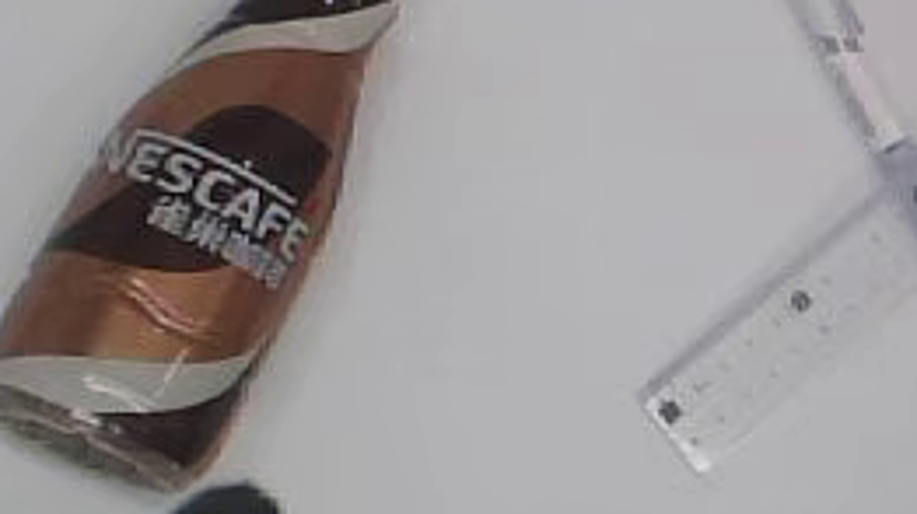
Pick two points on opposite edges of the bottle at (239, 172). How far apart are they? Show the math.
Actual size ≈ 5.2 cm
Endpoints: (127, 115), (327, 217)
Apparent size = √((327 - 127)² + (217 - 115)²) = 225 px
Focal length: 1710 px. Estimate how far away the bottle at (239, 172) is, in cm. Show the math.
Depth = focal length · actual size / apparent size = 1710 · 5.2 / 225 = 39.5 cm
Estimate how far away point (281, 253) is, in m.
0.409
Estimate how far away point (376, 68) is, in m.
0.479
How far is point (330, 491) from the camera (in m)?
0.443
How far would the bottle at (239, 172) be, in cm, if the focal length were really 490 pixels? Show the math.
Depth = focal length · actual size / apparent size = 490 · 5.2 / 225 = 11.3 cm
